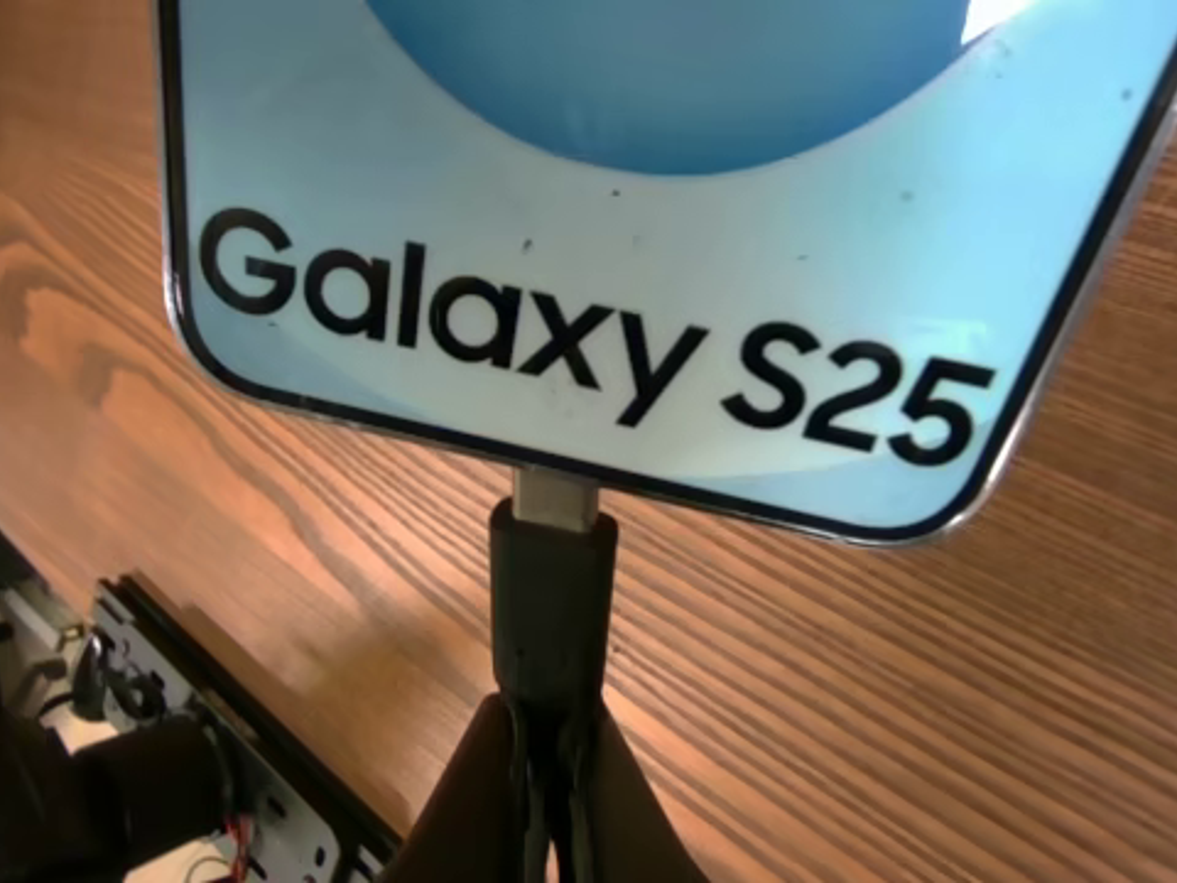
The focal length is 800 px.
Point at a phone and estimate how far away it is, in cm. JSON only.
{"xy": [665, 246], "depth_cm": 5.5}
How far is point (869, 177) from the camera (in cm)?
5.1
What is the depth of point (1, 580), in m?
2.364
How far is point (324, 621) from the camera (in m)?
0.400
